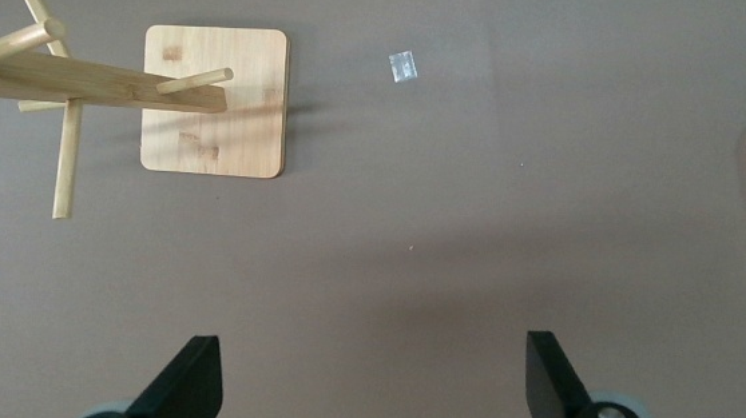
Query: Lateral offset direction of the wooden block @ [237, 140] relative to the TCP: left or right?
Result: left
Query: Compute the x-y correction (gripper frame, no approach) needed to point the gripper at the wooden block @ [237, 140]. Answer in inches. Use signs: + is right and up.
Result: [-7.0, 1.5]
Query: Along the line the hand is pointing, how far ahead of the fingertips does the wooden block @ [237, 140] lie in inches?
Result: 15.9
